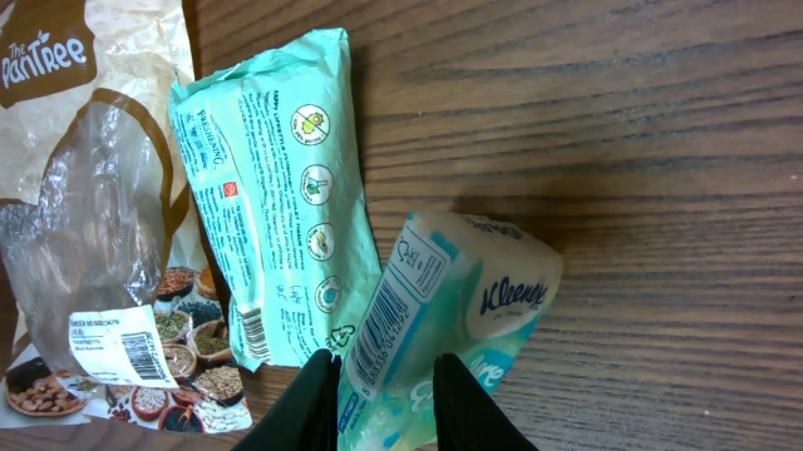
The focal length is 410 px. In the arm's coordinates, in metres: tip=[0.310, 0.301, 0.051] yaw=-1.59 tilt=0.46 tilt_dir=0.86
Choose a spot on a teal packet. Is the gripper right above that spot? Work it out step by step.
Teal packet: at (464, 295)
Spot straight below the gripper: (397, 372)
Offset right in the picture: about 0.015 m
Offset up in the picture: about 0.018 m
Picture right, in the arm's axes = (cos(yaw), sin(yaw)) = (cos(-1.59), sin(-1.59)) = (-0.019, -1.000)
Picture up, in the arm's axes = (-sin(yaw), cos(yaw)) = (1.000, -0.019)
Move = offset right * picture right + offset up * picture up = 0.015 * (-0.019, -1.000) + 0.018 * (1.000, -0.019) = (0.018, -0.015) m
Target = tip + move = (0.310, 0.301) + (0.018, -0.015) = (0.328, 0.286) m
Distance to move = sqrt(0.018^2 + (-0.015)^2) = 0.023 m
Lined up (within 0.02 m)? 0.023 >= 0.02, so no
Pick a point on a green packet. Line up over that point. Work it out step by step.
Green packet: at (260, 118)
Spot straight below the gripper: (397, 372)
Offset right in the picture: about -0.061 m
Offset up in the picture: about 0.063 m
Picture right, in the arm's axes = (cos(yaw), sin(yaw)) = (cos(-1.59), sin(-1.59)) = (-0.019, -1.000)
Picture up, in the arm's axes = (-sin(yaw), cos(yaw)) = (1.000, -0.019)
Move = offset right * picture right + offset up * picture up = -0.061 * (-0.019, -1.000) + 0.063 * (1.000, -0.019) = (0.064, 0.060) m
Target = tip + move = (0.310, 0.301) + (0.064, 0.060) = (0.374, 0.361) m
Distance to move = sqrt(0.064^2 + 0.060^2) = 0.088 m
Lined up to begin with (within 0.02 m)? 0.088 >= 0.02, so no
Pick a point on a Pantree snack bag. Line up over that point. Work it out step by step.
Pantree snack bag: at (123, 352)
Spot straight below the gripper: (397, 372)
Offset right in the picture: about -0.135 m
Offset up in the picture: about -0.032 m (measured in the arm's xy plane; from this camera angle, the point appears above the landing spot)
Picture right, in the arm's axes = (cos(yaw), sin(yaw)) = (cos(-1.59), sin(-1.59)) = (-0.019, -1.000)
Picture up, in the arm's axes = (-sin(yaw), cos(yaw)) = (1.000, -0.019)
Move = offset right * picture right + offset up * picture up = -0.135 * (-0.019, -1.000) + (-0.032) * (1.000, -0.019) = (-0.029, 0.136) m
Target = tip + move = (0.310, 0.301) + (-0.029, 0.136) = (0.281, 0.437) m
Distance to move = sqrt((-0.029)^2 + 0.136^2) = 0.139 m
Lined up to begin with (within 0.02 m)? 0.139 >= 0.02, so no
